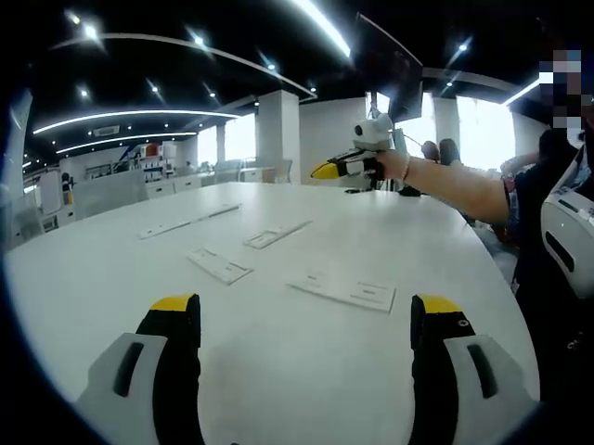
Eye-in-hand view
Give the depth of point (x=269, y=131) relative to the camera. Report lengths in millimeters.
about 4037 millimeters
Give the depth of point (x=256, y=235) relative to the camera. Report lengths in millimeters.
about 324 millimeters
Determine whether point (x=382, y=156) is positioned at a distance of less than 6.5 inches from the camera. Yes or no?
no
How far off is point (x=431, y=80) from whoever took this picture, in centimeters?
about 266.3 centimeters
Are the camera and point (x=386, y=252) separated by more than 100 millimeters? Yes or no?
yes
